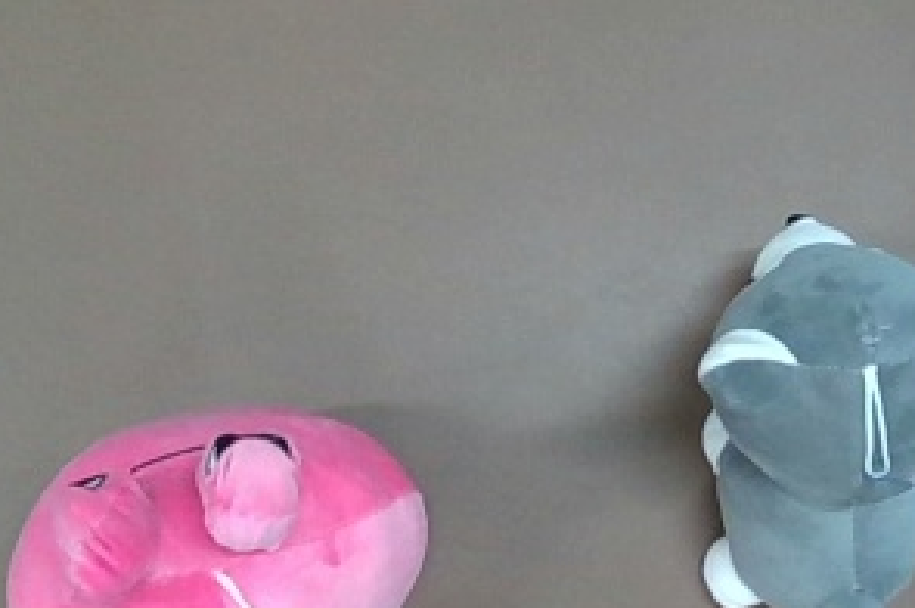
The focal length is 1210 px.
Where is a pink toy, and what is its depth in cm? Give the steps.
Location: (212, 563)
Endpoints: (10, 566), (420, 566)
Apparent size = 420 - 10 = 410 px
True size ≈ 17.9 cm
Depth = focal length * true size / apparent size = 1210 * 17.9 / 410 = 52.8 cm
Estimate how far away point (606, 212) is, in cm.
65.2
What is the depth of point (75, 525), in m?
0.44
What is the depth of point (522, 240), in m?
0.65
